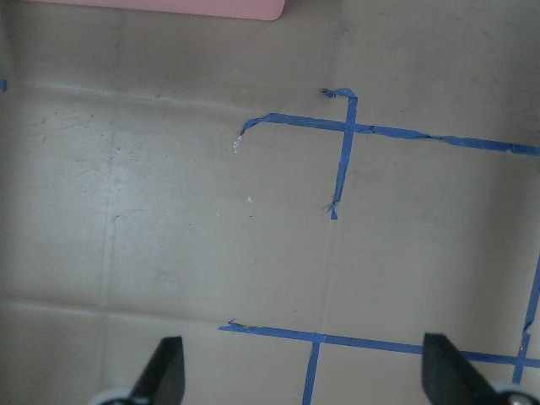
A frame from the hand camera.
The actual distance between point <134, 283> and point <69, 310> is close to 8.4 centimeters.
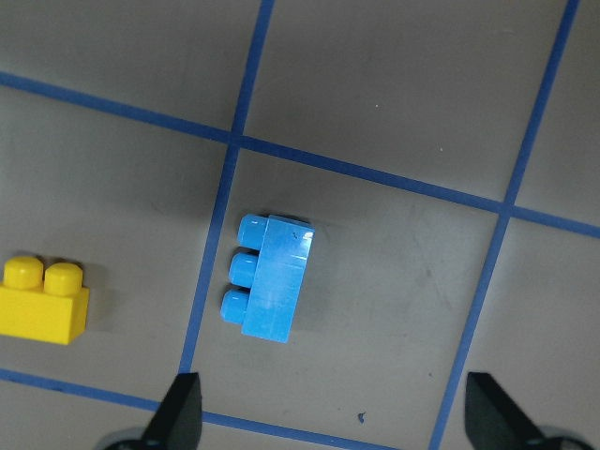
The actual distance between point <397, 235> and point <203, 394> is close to 22.0 centimeters.
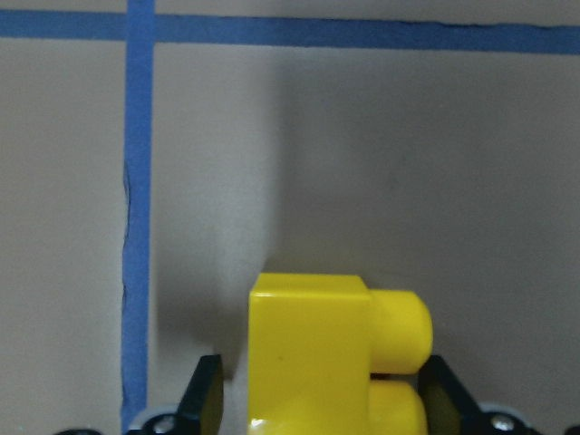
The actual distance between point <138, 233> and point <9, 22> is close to 9.1 centimeters.
